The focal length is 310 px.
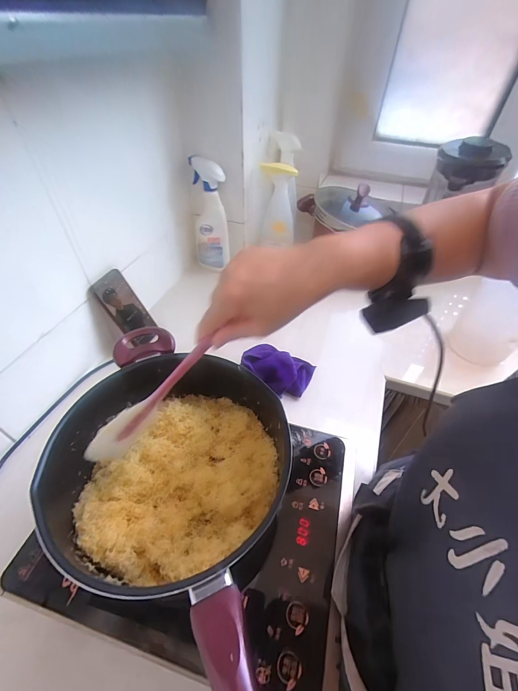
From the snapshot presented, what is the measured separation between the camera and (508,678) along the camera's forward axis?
0.482 ft

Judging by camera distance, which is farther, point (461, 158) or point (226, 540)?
point (461, 158)

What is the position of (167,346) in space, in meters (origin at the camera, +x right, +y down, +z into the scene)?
(-0.128, 0.001, 0.431)

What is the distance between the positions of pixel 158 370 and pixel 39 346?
305 millimetres

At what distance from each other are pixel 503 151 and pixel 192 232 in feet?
2.46

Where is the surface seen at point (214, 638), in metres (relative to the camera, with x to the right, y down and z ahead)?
(-0.032, 0.212, 0.223)

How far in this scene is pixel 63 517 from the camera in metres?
0.33

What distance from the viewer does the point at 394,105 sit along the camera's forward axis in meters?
1.02

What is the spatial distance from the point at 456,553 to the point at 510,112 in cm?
114.5

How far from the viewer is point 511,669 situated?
14.7cm

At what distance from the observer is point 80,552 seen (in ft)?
1.01

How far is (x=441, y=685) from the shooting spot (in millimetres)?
178

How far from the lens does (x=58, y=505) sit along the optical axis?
0.33 meters

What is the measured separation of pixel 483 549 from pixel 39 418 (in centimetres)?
64.2

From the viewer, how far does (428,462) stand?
23.9cm

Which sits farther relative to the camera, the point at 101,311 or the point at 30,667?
the point at 101,311

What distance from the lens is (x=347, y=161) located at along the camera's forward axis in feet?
3.55

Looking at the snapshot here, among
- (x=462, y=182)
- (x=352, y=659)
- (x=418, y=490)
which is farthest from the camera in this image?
(x=462, y=182)

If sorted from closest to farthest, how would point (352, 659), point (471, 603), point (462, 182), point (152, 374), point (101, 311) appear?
point (471, 603) < point (352, 659) < point (152, 374) < point (101, 311) < point (462, 182)

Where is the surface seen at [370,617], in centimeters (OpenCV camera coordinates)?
(10.2, 24.8, 28.1)

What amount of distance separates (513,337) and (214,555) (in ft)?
2.04

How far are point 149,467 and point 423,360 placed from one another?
1.727 feet

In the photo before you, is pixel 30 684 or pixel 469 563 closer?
pixel 469 563
